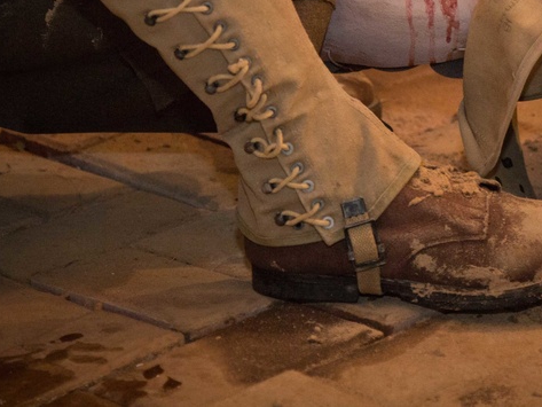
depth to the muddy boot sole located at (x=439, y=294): 1.7 meters
